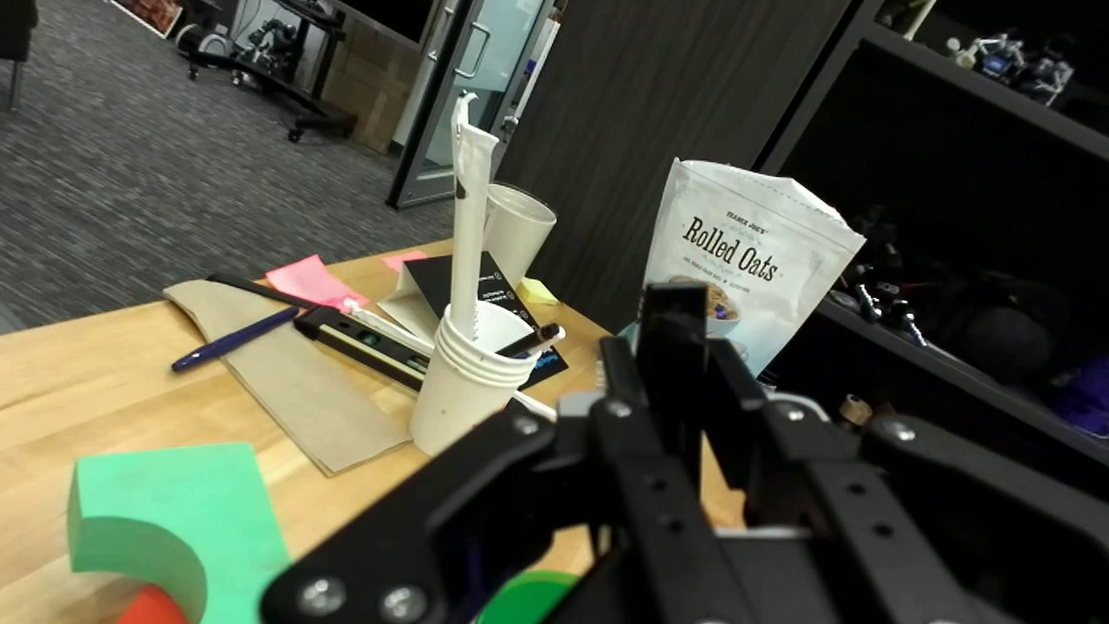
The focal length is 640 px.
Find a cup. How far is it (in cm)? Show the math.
Position in the image: (475, 378)
Edge pixels: (429, 364), (507, 400)
Size in pixels = √((507 − 429)² + (400 − 364)²) = 86 px
Actual size ≈ 6.7 cm
Distance = focal length × actual size ÷ size in pixels = 640 × 6.7 ÷ 86 = 49.9 cm
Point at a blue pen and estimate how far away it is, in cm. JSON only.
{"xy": [240, 336], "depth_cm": 51.8}
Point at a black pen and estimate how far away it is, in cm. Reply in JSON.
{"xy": [544, 332], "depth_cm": 44.3}
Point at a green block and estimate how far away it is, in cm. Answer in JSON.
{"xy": [171, 521], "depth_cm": 28.2}
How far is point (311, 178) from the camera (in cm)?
372.0
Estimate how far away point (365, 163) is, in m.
4.361
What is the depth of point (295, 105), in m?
4.801
